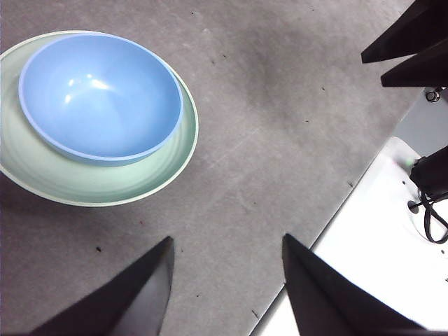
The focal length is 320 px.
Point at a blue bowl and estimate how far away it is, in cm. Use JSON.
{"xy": [100, 97], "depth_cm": 34.0}
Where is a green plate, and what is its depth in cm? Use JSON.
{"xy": [38, 168], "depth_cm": 28.7}
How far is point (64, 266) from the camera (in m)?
0.268
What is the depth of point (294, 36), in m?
0.531
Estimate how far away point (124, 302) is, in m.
0.078
